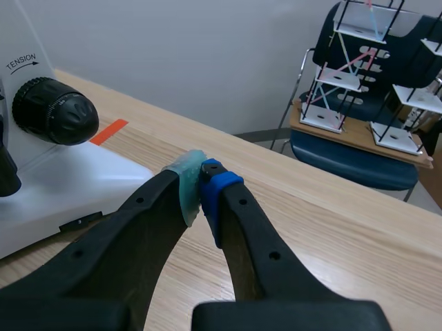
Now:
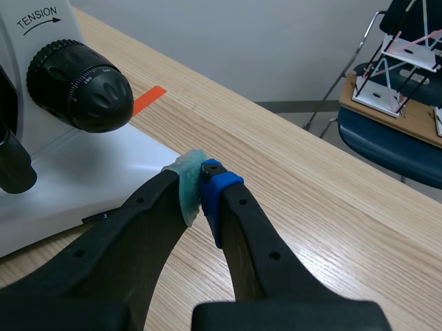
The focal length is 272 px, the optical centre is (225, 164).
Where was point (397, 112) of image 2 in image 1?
[339, 129]
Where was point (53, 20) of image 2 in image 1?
[33, 63]
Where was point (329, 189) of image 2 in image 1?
[272, 184]
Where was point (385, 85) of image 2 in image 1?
[325, 107]
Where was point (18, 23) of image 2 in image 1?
[7, 65]
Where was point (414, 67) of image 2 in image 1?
[345, 90]
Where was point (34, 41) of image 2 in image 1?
[18, 78]
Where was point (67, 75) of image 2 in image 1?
[45, 101]
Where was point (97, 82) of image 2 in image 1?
[69, 103]
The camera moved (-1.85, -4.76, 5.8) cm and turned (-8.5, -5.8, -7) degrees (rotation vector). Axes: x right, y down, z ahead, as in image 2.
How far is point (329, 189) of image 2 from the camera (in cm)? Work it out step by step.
Same point in image 1: (272, 184)
Lens distortion: small
Without the rotation = (272, 184) rotated by (8.5, 5.8, 7) degrees = (300, 151)
Parallax in y = 151 - 189 = -38 px
Pixels from centre = 151 - 164 = -13 px
Depth = (focal length · move down - pixels from centre · move ahead) / parallax = (272 · (-4.76) - (-13) · 5.8) / (-38) = (-1294.72 - (-75.4)) / (-38) = -1219.32 / (-38) = 32.1 cm
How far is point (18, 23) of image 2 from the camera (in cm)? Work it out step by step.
Same point in image 1: (7, 65)
Lens distortion: small
Without the rotation = (7, 65) rotated by (8.5, 5.8, 7) degrees = (51, 1)
Parallax in x = 51 - 18 = 33 px
Pixels from centre = 51 - 225 = -174 px
Depth = (focal length · move right - pixels from centre · move ahead) / parallax = (272 · (-1.85) - (-174) · 5.8) / 33 = (-503.2 - (-1009.2)) / 33 = 506 / 33 = 15.3 cm
